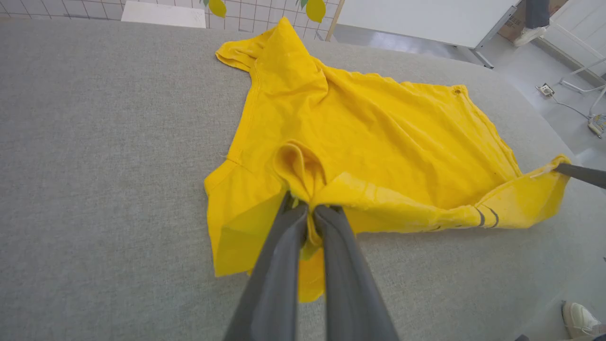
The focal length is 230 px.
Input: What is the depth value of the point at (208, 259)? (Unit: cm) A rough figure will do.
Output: 18 cm
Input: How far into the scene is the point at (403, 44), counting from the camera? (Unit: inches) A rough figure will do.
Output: 52 in
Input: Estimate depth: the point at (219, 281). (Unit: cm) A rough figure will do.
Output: 17 cm
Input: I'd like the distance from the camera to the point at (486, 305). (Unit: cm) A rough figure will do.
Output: 23 cm
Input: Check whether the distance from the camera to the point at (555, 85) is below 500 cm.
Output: yes
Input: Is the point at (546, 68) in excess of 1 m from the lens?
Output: yes
